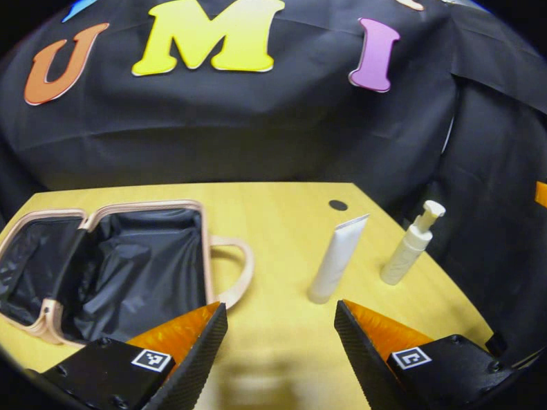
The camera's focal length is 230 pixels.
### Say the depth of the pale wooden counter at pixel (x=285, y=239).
42.7 cm

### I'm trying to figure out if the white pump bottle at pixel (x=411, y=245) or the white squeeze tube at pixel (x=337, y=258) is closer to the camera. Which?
The white squeeze tube

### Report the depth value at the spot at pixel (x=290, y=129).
55.1 cm

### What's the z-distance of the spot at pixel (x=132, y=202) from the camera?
35.4 cm

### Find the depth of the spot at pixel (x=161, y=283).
28.9 cm

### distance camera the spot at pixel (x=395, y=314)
28.0 cm

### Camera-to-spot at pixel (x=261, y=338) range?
24.1 cm

